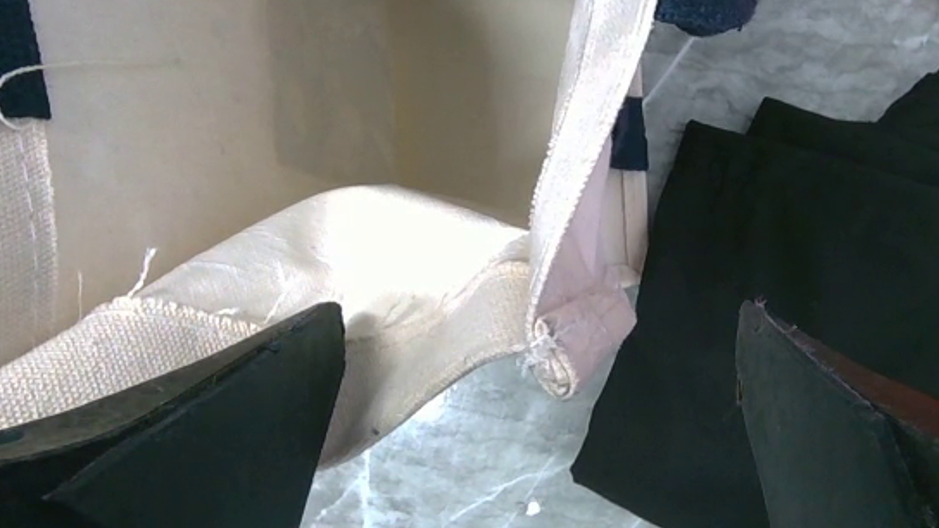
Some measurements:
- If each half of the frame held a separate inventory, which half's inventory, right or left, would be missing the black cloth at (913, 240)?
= left
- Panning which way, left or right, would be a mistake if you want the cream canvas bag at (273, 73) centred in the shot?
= right
